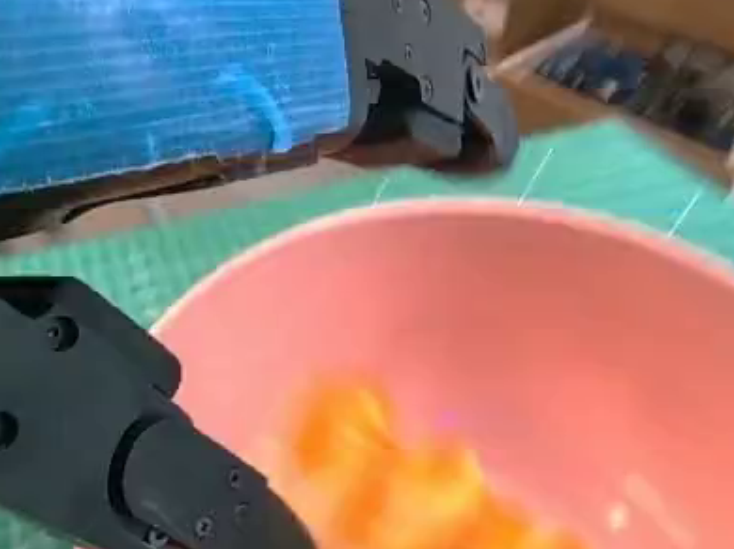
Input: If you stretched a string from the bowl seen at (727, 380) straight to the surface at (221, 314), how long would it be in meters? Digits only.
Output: 0.157
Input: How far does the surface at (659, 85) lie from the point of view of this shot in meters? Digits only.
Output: 1.305
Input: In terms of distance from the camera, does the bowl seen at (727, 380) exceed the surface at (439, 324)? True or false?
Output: False.
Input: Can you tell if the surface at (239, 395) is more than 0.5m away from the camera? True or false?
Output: False.
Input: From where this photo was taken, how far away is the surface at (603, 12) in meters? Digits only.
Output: 1.523
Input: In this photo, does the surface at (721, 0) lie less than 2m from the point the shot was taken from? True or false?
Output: True.
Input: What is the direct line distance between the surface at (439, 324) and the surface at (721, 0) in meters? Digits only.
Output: 1.344
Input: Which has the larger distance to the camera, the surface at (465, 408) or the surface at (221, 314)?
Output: surface at (465, 408)
